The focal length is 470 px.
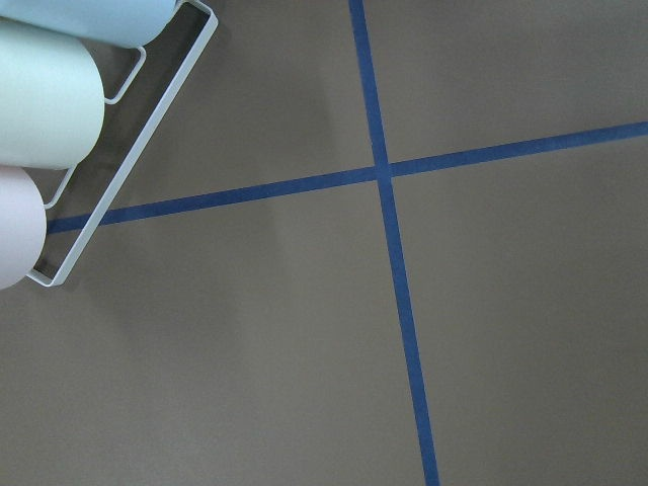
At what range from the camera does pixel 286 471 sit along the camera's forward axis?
33.7cm

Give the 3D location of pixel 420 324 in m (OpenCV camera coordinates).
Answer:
(0.068, 0.056, 0.332)

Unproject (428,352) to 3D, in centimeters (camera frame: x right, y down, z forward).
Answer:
(7.4, 7.6, 33.3)

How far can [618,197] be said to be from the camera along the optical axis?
0.33 meters

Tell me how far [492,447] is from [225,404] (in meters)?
0.19

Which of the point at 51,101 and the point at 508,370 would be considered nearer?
the point at 51,101

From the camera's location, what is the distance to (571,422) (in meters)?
0.33

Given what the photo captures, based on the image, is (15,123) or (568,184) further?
(568,184)

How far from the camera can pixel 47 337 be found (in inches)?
13.39

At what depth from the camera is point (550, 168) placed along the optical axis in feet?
1.07

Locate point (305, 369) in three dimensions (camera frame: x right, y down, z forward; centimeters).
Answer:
(-1.4, 8.8, 33.5)

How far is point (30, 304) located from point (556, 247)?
1.235 ft

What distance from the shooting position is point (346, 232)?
0.33 m

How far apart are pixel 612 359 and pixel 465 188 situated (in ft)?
0.52

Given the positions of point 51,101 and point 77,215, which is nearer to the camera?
point 51,101

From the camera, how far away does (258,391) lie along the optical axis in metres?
0.34

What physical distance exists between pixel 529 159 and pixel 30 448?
16.28 inches

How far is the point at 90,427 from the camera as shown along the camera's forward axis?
0.34 m

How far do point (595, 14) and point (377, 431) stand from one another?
329 mm

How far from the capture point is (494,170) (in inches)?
12.94

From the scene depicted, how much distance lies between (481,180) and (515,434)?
0.18m
